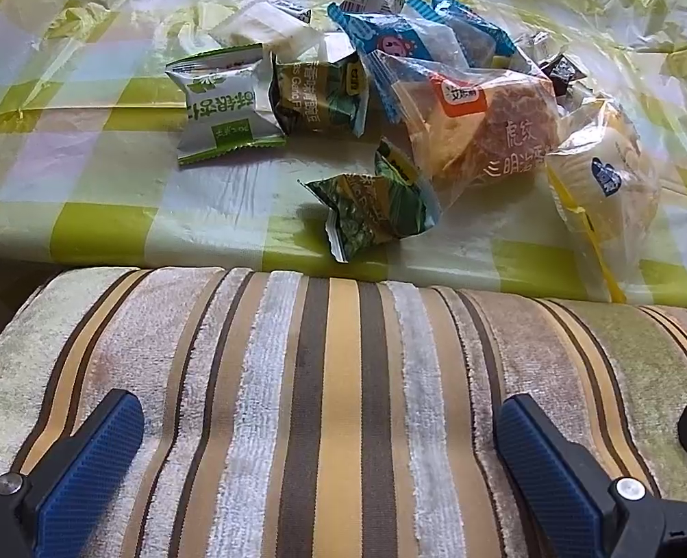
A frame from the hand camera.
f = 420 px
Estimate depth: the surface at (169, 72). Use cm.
Roughly 21 centimetres from the viewpoint.

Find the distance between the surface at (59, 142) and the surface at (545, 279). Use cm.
Looks like 29 centimetres.

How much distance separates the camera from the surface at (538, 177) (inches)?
9 inches.

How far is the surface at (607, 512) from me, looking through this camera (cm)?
About 6 centimetres from the camera.

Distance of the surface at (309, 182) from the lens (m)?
Estimated at 0.19 metres.

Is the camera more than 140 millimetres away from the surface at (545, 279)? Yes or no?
yes

